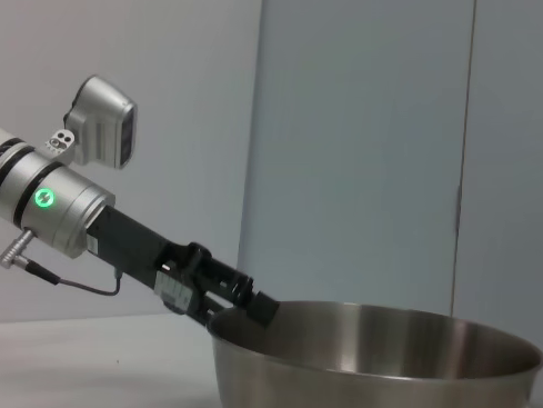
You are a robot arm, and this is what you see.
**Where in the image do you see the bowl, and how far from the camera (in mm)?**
378,384, 343 millimeters

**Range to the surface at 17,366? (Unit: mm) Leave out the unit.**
634

